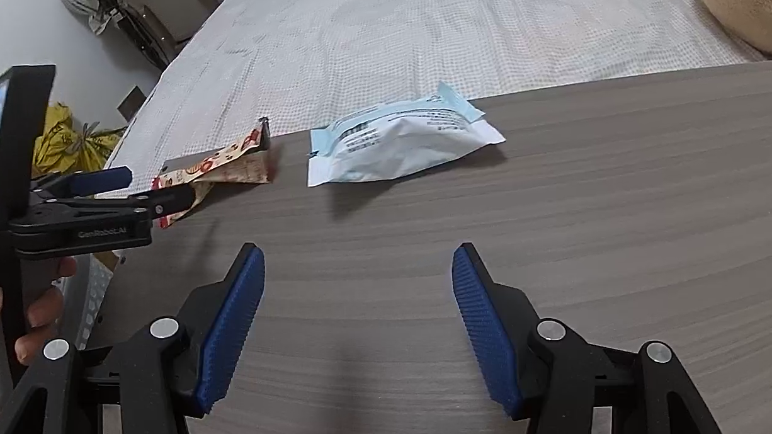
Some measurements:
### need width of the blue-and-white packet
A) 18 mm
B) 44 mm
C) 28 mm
B

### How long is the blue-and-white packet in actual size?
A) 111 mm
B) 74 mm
A

